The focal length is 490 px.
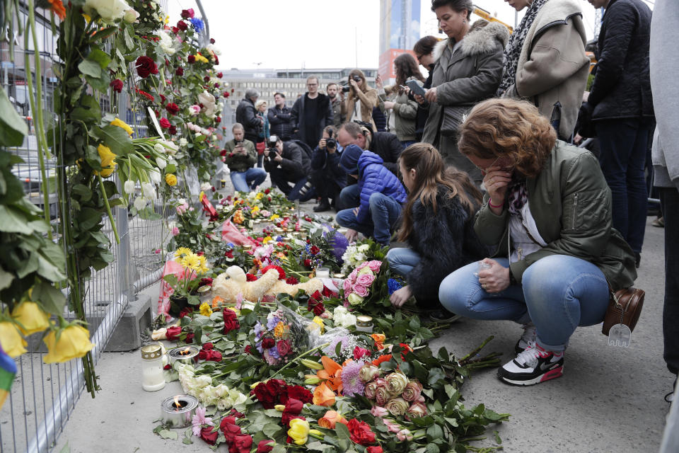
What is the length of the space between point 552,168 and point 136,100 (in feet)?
6.73

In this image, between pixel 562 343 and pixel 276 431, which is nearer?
pixel 276 431

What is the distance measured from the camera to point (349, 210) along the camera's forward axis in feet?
15.4

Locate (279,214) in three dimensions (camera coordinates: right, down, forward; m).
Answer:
(-0.76, -0.15, 6.13)

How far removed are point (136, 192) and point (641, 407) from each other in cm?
232

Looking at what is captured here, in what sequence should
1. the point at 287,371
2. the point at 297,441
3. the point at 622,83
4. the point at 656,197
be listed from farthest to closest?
the point at 656,197, the point at 622,83, the point at 287,371, the point at 297,441

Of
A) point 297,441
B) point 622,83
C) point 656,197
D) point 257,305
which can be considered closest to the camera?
point 297,441

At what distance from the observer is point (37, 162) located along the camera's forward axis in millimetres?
1224

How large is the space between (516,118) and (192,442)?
1.77 metres

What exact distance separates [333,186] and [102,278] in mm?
4747

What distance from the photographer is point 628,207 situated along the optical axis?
11.1 feet

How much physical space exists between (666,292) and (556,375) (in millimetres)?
581

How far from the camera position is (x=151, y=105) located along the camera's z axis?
2936 mm

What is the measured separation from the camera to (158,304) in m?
2.77

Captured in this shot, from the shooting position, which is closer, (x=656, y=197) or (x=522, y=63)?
(x=522, y=63)

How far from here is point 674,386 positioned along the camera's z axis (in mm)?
2080

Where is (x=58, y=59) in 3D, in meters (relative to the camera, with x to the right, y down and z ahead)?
(-0.75, -0.45, 1.32)

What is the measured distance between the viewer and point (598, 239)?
200 cm

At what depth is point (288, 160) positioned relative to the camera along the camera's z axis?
294 inches

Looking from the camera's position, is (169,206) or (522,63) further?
(169,206)

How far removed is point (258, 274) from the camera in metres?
3.37

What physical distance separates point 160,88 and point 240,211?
2467 mm

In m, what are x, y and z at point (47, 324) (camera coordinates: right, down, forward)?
(-0.49, 0.16, 0.81)
